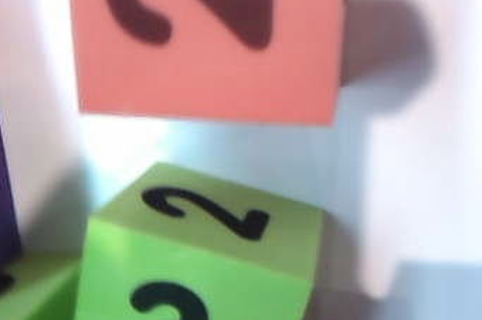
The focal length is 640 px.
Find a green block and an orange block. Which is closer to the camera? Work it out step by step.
Green block: pixel (190, 305), depth ≈ 13.9 cm
Orange block: pixel (206, 0), depth ≈ 11.5 cm
Comparison: 11.5 < 13.9
Answer: orange block
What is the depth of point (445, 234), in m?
0.18
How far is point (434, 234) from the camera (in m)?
0.18
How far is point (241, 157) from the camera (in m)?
0.18
